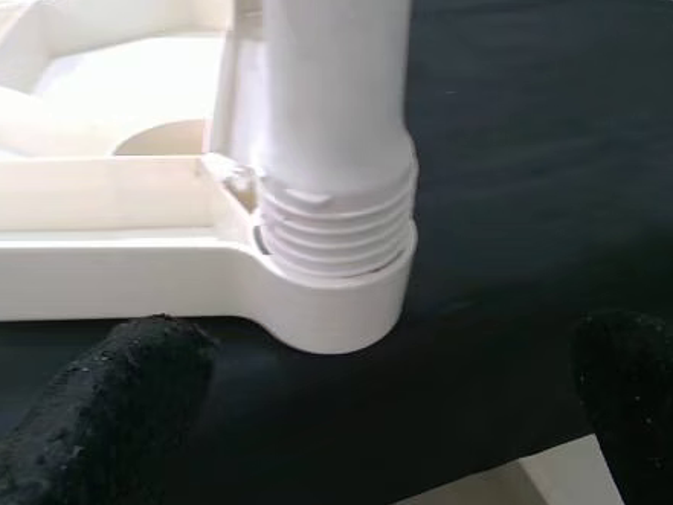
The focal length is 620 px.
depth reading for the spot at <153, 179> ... 0.204 m.
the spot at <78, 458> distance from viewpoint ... 0.062 m.
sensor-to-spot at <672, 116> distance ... 0.355 m.
